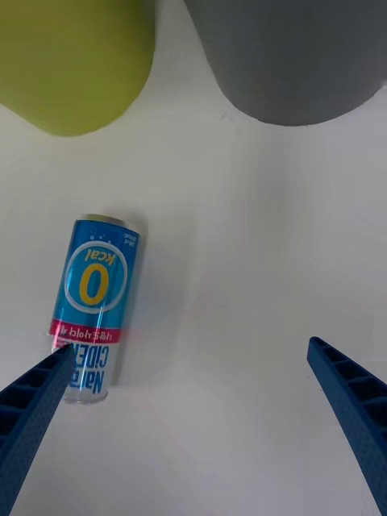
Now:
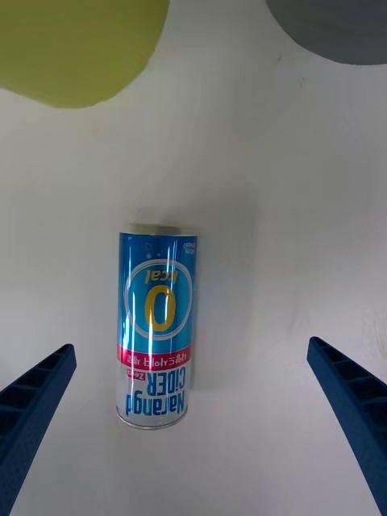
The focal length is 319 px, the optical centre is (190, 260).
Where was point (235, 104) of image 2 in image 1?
[187, 144]
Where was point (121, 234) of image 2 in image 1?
[75, 222]
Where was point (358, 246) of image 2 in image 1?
[272, 258]
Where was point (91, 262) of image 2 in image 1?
[50, 258]
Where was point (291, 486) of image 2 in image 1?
[199, 499]
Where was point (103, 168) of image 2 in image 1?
[78, 182]
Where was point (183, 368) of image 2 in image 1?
[106, 348]
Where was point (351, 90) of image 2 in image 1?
[271, 141]
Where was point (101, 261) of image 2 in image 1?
[59, 258]
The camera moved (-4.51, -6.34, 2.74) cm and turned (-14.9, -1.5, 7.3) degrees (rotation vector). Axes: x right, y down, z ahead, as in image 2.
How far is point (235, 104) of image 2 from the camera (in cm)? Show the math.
In image 1: (187, 144)
Lens distortion: small
Corrected for the turn = (187, 144) rotated by (14.9, 1.5, -7.3) degrees = (173, 39)
Disparity in y = 39 - 104 = -65 px
Pixels from centre = 39 - 260 = -221 px
Depth = (focal length · move down - pixels from centre · move ahead) / disparity = (319 · (-6.34) - (-221) · 2.74) / (-65) = (-2022.46 - (-605.54)) / (-65) = -1416.92 / (-65) = 21.8 cm
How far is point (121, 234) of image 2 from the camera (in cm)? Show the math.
In image 1: (75, 222)
Lens distortion: small
Corrected for the turn = (75, 222) rotated by (14.9, 1.5, -7.3) degrees = (68, 150)
Disparity in y = 150 - 234 = -84 px
Pixels from centre = 150 - 260 = -110 px
Depth = (focal length · move down - pixels from centre · move ahead) / disparity = (319 · (-6.34) - (-110) · 2.74) / (-84) = (-2022.46 - (-301.4)) / (-84) = -1721.06 / (-84) = 20.5 cm
